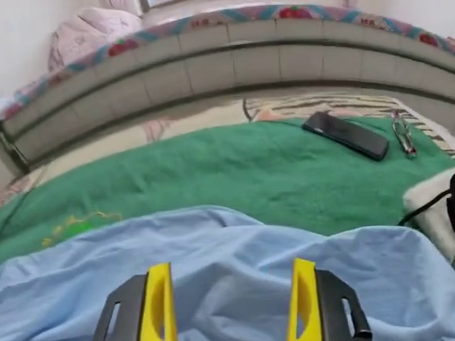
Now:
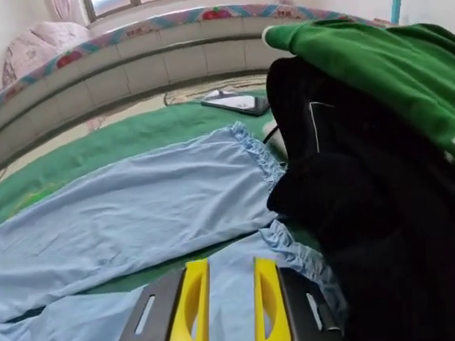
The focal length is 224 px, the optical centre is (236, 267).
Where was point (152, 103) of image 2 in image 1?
[230, 112]
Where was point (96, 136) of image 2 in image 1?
[158, 147]
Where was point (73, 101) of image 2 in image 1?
[126, 95]
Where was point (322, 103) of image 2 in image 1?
out of view
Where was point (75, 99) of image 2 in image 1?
[128, 93]
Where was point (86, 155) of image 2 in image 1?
[149, 177]
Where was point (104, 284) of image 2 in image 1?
out of view
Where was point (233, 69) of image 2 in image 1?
[309, 77]
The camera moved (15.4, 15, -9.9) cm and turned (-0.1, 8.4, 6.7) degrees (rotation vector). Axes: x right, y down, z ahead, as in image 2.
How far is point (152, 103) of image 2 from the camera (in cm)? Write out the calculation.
Same point in image 1: (230, 112)
Lens distortion: too large to triangulate
Depth by eye ≈ 68.8 cm
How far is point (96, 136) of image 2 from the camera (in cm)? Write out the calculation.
Same point in image 1: (158, 147)
Lens distortion: too large to triangulate
Depth by eye ≈ 56.2 cm
